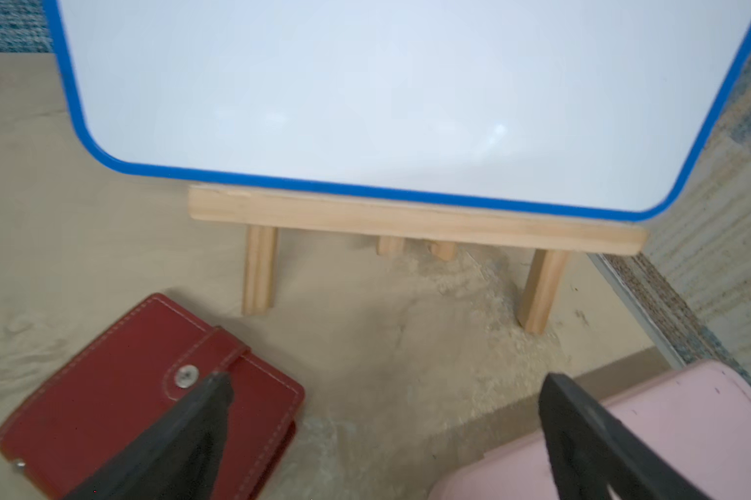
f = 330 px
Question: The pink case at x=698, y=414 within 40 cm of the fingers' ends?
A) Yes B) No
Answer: A)

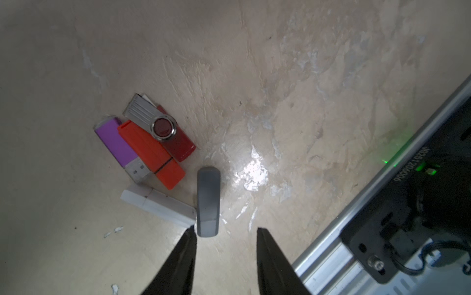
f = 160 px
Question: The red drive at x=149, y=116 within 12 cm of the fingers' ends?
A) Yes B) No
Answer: A)

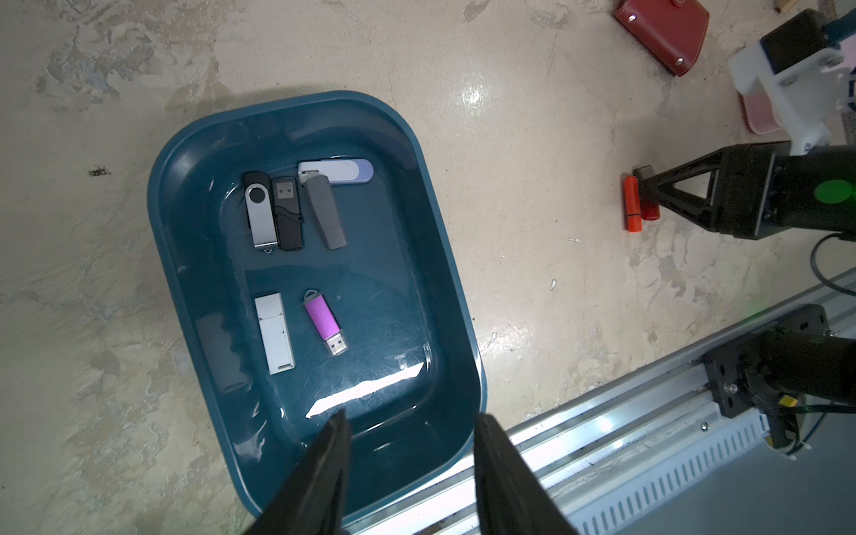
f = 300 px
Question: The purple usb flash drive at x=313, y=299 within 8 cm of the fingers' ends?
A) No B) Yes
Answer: A)

